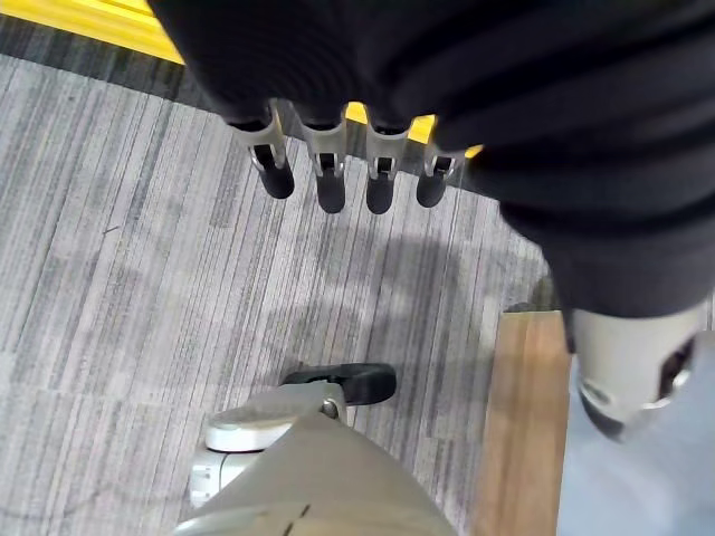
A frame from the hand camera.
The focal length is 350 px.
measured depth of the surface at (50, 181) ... 52.2cm
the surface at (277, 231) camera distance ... 57.1cm
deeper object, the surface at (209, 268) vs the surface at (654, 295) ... the surface at (209, 268)
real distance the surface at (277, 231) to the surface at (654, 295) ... 55.4cm
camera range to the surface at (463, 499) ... 57.3cm
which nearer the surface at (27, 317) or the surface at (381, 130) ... the surface at (381, 130)
